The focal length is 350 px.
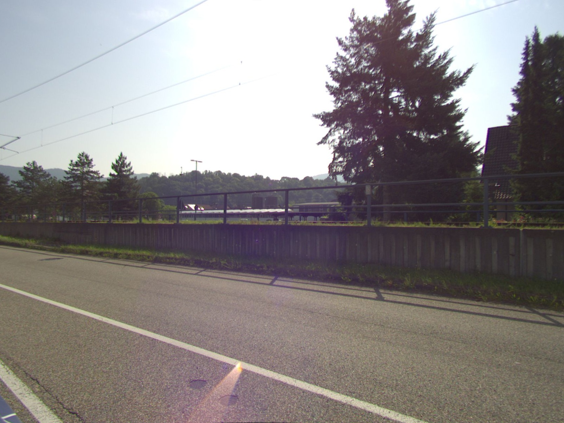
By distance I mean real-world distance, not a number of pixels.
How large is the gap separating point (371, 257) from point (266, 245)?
3000 millimetres

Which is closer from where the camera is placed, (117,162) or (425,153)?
(425,153)

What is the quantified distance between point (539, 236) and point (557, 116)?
2228cm

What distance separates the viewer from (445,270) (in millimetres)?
7329

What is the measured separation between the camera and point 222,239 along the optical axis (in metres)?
10.9

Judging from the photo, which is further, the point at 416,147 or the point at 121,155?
the point at 121,155

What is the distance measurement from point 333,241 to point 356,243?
0.59 meters

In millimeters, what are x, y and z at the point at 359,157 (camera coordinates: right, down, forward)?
(5099, -3461, 23747)

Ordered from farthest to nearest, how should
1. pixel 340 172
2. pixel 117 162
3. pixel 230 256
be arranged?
1. pixel 117 162
2. pixel 340 172
3. pixel 230 256

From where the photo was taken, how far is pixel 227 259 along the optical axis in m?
9.96

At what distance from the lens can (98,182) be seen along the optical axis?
57330 mm

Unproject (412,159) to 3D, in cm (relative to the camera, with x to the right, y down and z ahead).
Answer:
(829, -323, 2298)

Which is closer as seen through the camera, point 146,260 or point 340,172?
point 146,260

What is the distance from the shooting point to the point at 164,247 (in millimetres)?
12453

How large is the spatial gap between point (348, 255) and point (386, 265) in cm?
94

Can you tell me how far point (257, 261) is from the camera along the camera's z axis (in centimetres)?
952

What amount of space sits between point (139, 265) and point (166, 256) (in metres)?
0.86

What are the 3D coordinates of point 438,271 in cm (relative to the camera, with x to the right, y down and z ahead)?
(314, 117, 730)

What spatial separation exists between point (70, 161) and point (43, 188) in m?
11.3

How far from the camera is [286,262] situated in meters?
9.03

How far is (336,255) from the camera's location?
8.75 meters

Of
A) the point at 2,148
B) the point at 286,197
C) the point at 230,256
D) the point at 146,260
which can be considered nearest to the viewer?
the point at 286,197

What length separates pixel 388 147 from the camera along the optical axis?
24.2 meters
